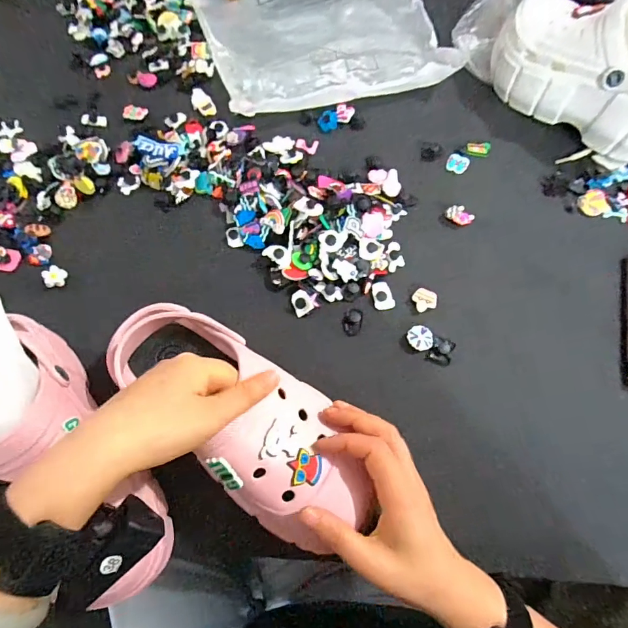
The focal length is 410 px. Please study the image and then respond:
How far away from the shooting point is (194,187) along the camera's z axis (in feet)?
1.604

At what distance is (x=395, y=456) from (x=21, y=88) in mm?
640

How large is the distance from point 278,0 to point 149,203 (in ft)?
1.284

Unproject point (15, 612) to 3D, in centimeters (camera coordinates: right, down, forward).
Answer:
(-15.5, 15.5, 18.3)

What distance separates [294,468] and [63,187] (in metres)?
0.420

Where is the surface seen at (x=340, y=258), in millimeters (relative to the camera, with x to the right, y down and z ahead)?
(25, -54, 443)

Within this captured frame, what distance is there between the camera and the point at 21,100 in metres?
0.530

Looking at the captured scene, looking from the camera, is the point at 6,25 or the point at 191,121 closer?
the point at 191,121

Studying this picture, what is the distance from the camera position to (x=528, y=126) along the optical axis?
0.571 meters

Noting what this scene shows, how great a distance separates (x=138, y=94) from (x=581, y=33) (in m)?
0.528

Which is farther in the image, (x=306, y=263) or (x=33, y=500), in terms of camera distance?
(x=306, y=263)

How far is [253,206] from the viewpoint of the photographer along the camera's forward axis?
46.7 centimetres

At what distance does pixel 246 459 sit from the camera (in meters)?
0.276

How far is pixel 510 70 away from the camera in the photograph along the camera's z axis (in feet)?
1.854

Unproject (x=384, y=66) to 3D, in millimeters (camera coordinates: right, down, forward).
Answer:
(84, -305, 560)

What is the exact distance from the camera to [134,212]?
47.9cm

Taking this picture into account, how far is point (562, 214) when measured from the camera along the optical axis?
524 mm

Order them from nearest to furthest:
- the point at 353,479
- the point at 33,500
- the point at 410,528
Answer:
1. the point at 33,500
2. the point at 410,528
3. the point at 353,479

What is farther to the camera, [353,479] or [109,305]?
[109,305]

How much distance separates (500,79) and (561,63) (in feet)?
0.245

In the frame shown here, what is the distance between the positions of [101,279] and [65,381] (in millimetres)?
162

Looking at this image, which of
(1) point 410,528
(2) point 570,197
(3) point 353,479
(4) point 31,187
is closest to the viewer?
(1) point 410,528

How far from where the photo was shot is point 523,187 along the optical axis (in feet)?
1.752
